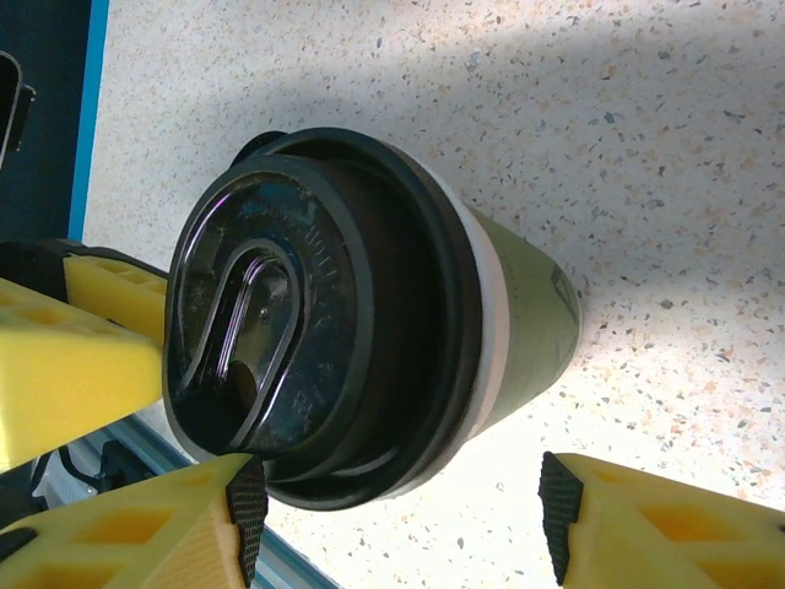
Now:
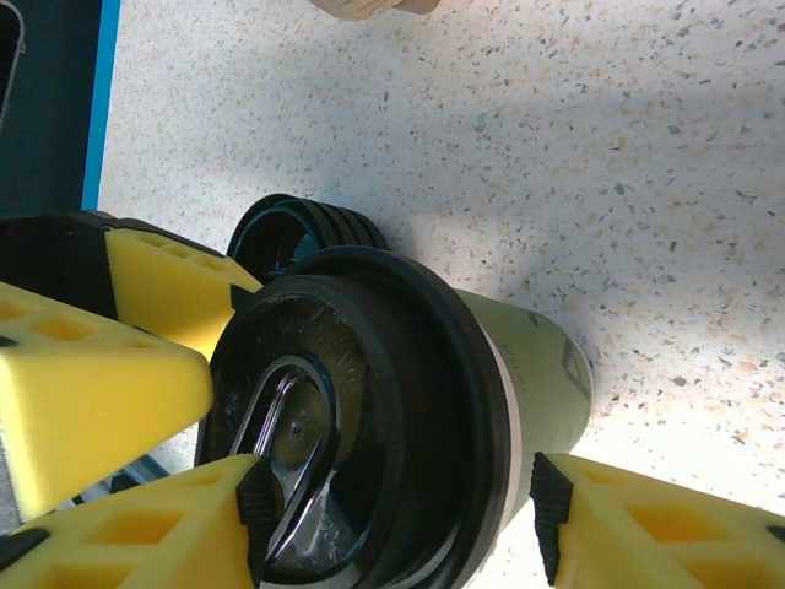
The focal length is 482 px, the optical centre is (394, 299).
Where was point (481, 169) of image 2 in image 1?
[472, 109]
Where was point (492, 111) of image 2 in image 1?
[484, 49]
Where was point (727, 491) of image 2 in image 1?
[712, 409]
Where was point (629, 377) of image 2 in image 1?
[617, 304]
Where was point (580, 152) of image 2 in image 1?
[571, 84]
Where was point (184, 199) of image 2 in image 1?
[177, 160]
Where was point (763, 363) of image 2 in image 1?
[749, 280]
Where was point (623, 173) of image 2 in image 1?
[613, 102]
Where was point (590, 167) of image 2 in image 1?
[580, 98]
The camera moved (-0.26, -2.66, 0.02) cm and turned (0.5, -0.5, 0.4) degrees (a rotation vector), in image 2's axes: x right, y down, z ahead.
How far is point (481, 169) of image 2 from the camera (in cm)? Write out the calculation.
Same point in image 1: (472, 109)
Lens distortion: small
Without the rotation = (472, 109) rotated by (-0.5, 0.5, -0.4) degrees = (475, 113)
Disparity in y = 113 - 169 = -56 px
Pixels from centre = 113 - 299 = -186 px
Depth = (focal length * move down - pixels from centre * move ahead) / disparity = (482 * (-2.66) - (-186) * 0.02) / (-56) = (-1282.12 - (-3.72)) / (-56) = -1278.4 / (-56) = 22.8 cm
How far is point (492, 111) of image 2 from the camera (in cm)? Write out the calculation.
Same point in image 1: (484, 49)
Lens distortion: small
Without the rotation = (484, 49) rotated by (-0.5, 0.5, -0.4) degrees = (486, 53)
Disparity in y = 53 - 111 = -58 px
Pixels from centre = 53 - 299 = -246 px
Depth = (focal length * move down - pixels from centre * move ahead) / disparity = (482 * (-2.66) - (-246) * 0.02) / (-58) = (-1282.12 - (-4.92)) / (-58) = -1277.2 / (-58) = 22.0 cm
